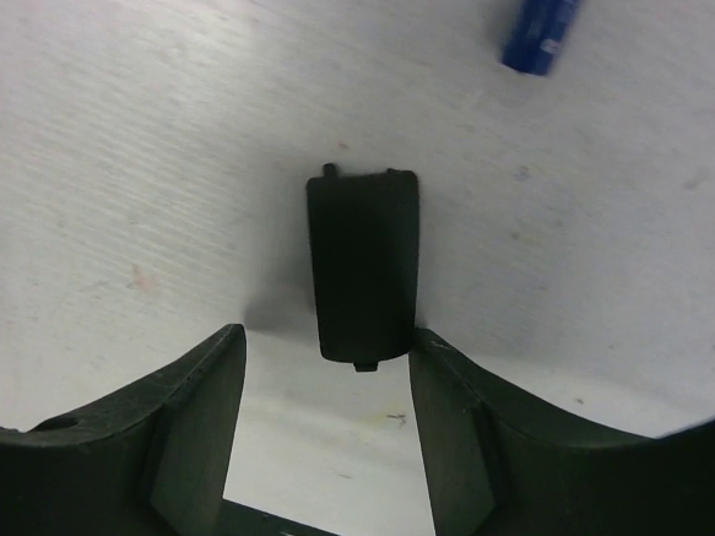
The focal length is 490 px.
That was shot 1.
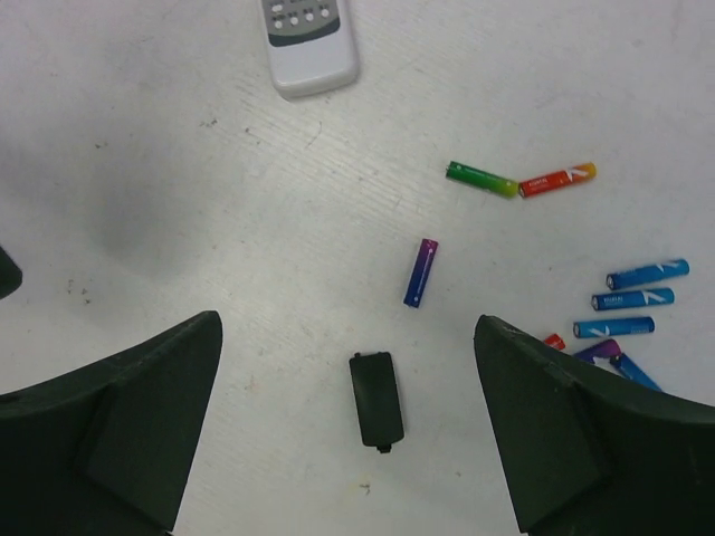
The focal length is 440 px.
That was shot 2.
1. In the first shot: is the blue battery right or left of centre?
Right.
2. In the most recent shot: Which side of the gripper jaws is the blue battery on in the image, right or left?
Right.
